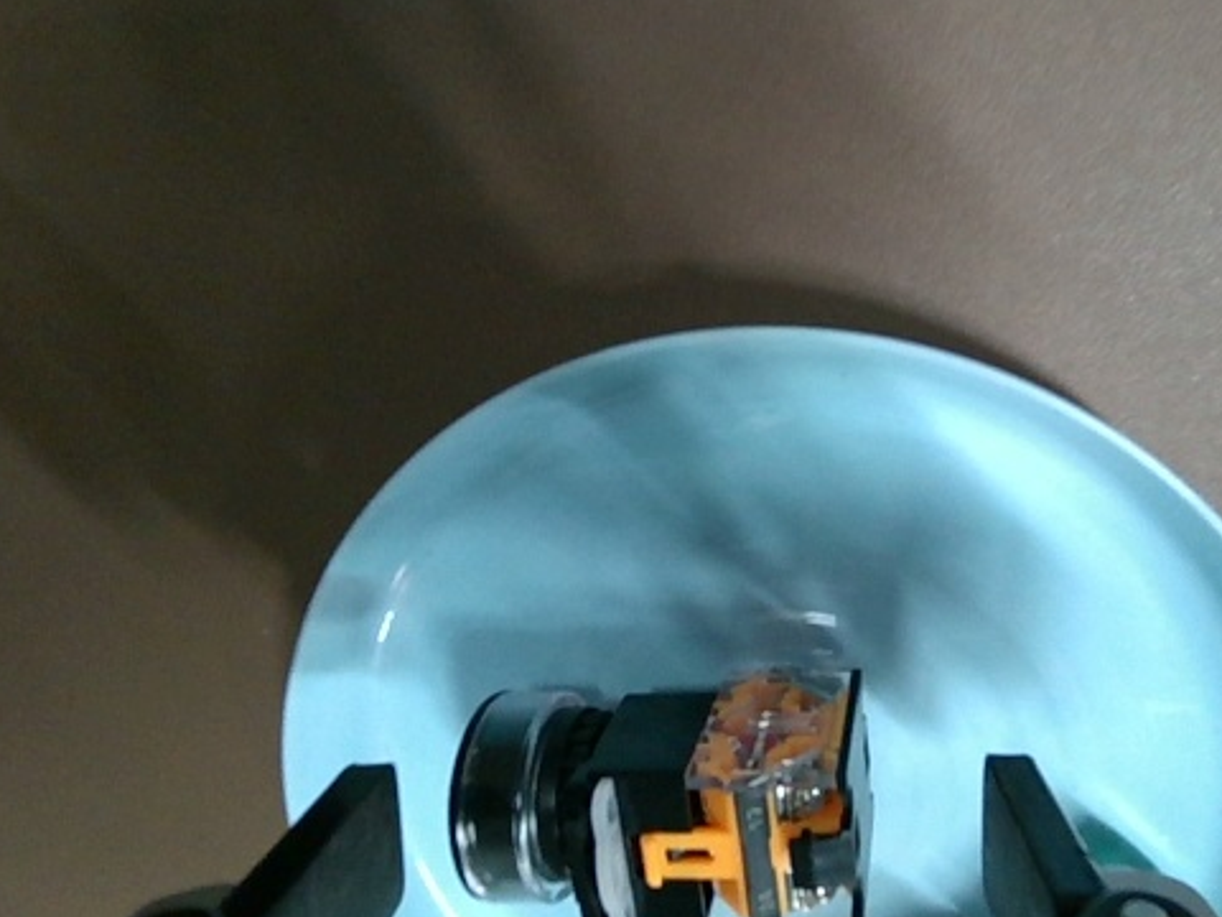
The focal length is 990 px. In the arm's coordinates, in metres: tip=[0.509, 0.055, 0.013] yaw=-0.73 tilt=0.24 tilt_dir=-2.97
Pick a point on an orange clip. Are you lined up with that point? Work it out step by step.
Orange clip: pixel (731, 854)
Where the gripper would land: (697, 781)
Offset right in the image ≈ 0.009 m
Offset up in the image ≈ 0.002 m
Image right, in the arm's axes = (cos(yaw), sin(yaw)) = (cos(-0.73), sin(-0.73)) = (0.745, -0.667)
Image up, in the arm's axes = (-sin(yaw), cos(yaw)) = (0.667, 0.745)
Move = offset right * image right + offset up * image up = 0.009 * (0.745, -0.667) + 0.002 * (0.667, 0.745) = (0.008, -0.005) m
Goal = tip + move = (0.509, 0.055) + (0.008, -0.005) = (0.517, 0.050) m
Distance to move = sqrt(0.008^2 + (-0.005)^2) = 0.009 m
Lined up (within 0.02 m)? 0.009 < 0.02, so yes
